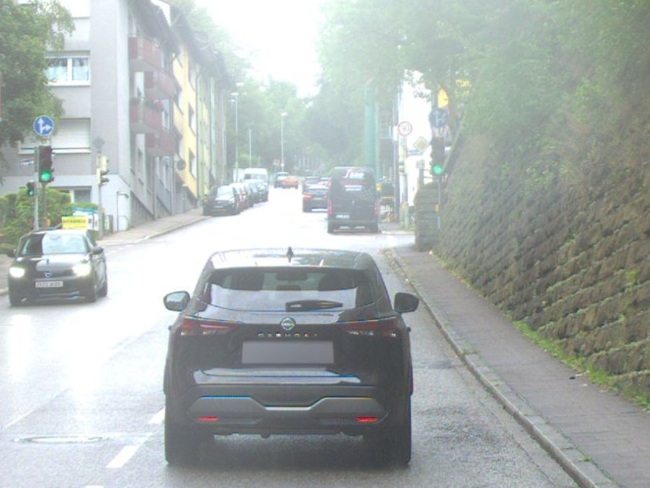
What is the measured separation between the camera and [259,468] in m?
18.7

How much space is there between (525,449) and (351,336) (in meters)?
3.76

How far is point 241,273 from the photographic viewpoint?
18.9 metres

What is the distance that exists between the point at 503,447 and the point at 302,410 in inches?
180

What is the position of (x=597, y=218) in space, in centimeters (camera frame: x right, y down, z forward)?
(357, -33, 3514)

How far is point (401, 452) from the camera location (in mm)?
18828

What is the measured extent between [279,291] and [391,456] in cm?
142

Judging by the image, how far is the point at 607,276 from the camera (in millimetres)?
32276

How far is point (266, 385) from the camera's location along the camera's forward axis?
18763 mm

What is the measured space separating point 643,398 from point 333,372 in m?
8.14

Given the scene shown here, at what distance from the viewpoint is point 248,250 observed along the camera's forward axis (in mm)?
18830

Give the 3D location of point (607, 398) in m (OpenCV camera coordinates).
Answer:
(2.81, 1.52, 26.67)

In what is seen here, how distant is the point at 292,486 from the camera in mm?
18709

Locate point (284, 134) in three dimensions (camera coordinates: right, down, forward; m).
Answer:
(-0.29, -0.76, 18.79)

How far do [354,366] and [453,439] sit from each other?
14.1 feet

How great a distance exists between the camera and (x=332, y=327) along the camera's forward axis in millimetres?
18761

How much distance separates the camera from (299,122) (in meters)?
18.8
